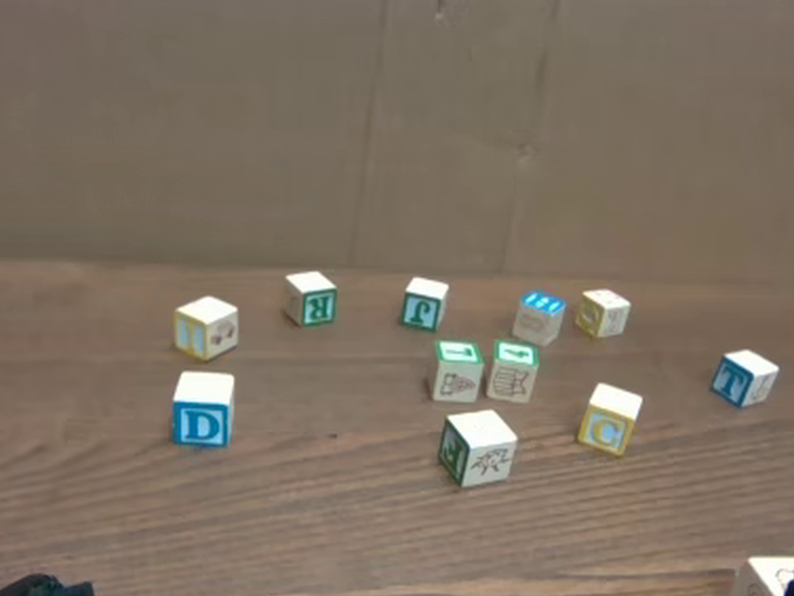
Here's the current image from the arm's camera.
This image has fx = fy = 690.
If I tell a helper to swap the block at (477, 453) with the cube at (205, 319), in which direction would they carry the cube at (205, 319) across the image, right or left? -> right
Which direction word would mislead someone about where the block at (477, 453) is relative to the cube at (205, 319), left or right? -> left
